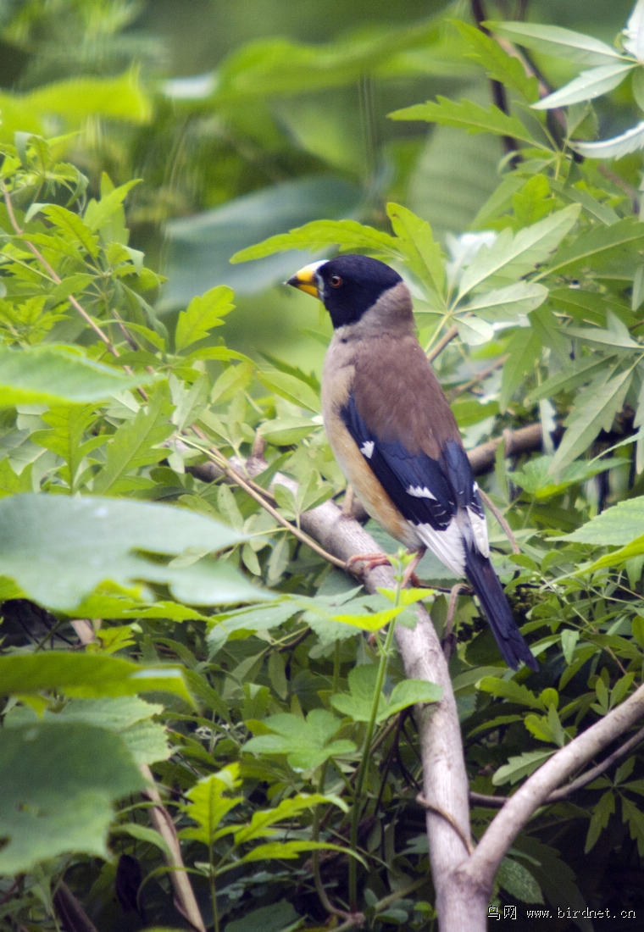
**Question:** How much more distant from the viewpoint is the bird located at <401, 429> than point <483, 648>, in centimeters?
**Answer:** 14.0 cm

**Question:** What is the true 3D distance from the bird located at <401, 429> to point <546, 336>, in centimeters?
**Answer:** 11.5 cm

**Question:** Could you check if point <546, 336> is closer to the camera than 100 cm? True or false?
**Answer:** true

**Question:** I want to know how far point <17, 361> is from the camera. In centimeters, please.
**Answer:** 27.0 cm

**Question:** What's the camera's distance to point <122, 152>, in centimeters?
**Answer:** 79.6 cm

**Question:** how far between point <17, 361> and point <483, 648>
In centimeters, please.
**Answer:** 18.5 cm

